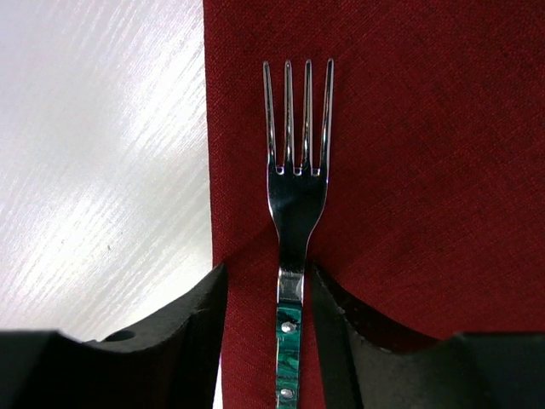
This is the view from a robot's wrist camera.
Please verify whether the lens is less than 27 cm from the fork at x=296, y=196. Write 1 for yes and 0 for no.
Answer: 1
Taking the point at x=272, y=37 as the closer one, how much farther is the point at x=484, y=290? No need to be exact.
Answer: 3 cm.
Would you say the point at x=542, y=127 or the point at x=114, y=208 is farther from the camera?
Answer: The point at x=114, y=208.
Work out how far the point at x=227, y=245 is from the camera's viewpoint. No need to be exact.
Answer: 16 cm.
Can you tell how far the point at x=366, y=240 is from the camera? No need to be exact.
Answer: 14 cm.
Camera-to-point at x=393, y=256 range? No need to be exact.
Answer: 15 cm.
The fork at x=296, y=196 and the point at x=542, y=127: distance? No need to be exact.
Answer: 9 cm.
